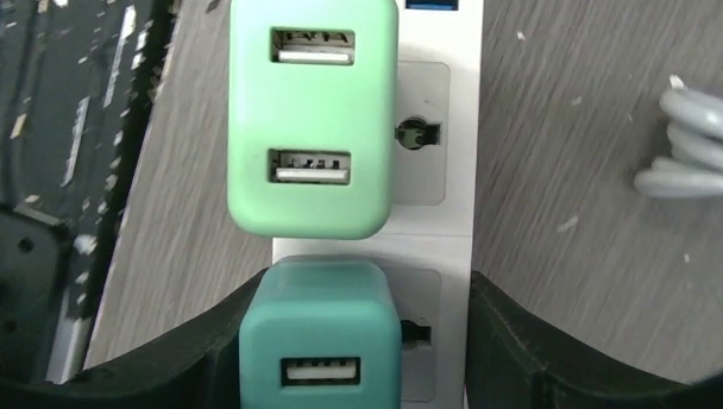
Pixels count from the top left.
i need the depth for the light-green plug near <313, 106>
Give it in mm. Roughly is fine. Use a full sentence.
Answer:
The distance between the camera and the light-green plug near <313, 106> comes out to 78 mm.
Tell me the distance from the viewpoint to the teal plug near <321, 379>. Give it in mm. Roughly is fine. Answer in a sentence.
Answer:
The camera is separated from the teal plug near <321, 379> by 79 mm.
The spot at pixel <227, 348> or the spot at pixel <61, 23>, farther from camera? Answer in a sentence.
Answer:
Between the spot at pixel <227, 348> and the spot at pixel <61, 23>, the greater distance from the camera belongs to the spot at pixel <61, 23>.
300 mm: is the spot at pixel <415, 290> farther than that from the camera?
Answer:
no
Along the viewing direction, how far away is the spot at pixel <679, 145> in mm? Roughly is fine. Answer in a sentence.
Answer:
Looking through the camera, the spot at pixel <679, 145> is about 164 mm away.
Could you estimate how far the spot at pixel <111, 192> is from the camera in mm? Roughly is fine. Answer in a sentence.
Answer:
From the lens, the spot at pixel <111, 192> is about 225 mm away.
